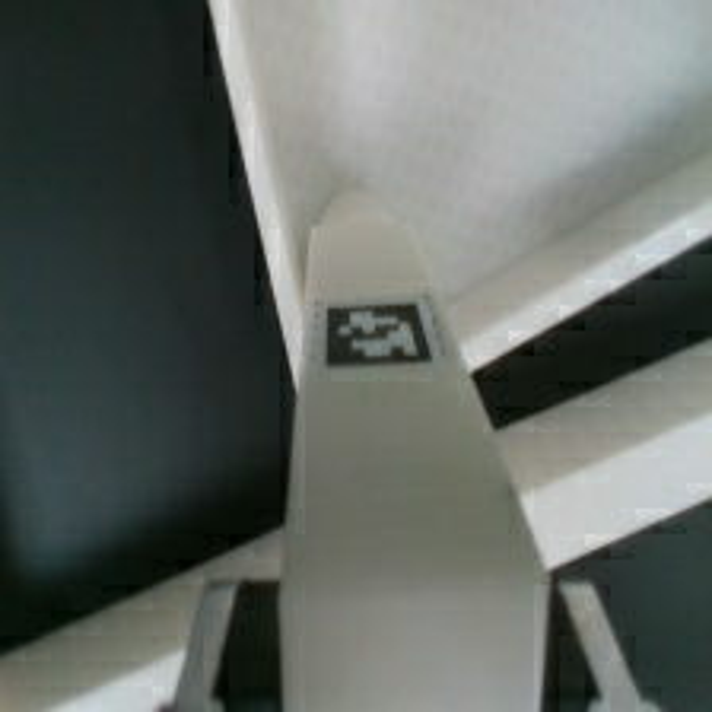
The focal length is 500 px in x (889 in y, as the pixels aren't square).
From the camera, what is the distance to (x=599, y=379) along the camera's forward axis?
201mm

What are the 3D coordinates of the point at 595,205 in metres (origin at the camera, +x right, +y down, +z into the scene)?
(0.087, -0.030, 0.186)

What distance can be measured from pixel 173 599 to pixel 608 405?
172 mm

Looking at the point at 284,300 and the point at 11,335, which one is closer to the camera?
the point at 284,300

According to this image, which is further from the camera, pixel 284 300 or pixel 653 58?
pixel 653 58

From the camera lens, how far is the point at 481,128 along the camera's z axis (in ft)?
0.578

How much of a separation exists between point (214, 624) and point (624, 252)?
14.1 cm

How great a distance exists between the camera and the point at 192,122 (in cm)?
16.9

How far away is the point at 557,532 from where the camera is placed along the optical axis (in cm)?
17.8

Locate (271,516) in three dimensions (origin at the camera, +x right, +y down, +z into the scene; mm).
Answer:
(-36, 37, 200)

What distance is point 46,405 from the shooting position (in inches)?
7.24

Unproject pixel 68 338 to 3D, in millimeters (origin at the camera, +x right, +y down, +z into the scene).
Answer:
(-104, -2, 180)

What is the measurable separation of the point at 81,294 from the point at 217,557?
0.246 feet

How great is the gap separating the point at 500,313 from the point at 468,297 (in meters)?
0.016

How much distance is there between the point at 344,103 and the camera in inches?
6.70

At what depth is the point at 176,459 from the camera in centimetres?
19.2

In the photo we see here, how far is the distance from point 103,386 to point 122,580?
46 millimetres

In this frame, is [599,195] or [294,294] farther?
[599,195]

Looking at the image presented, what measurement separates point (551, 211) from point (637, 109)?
3.6 centimetres

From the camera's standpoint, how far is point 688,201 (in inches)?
7.00

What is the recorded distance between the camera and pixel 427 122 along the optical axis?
0.571ft
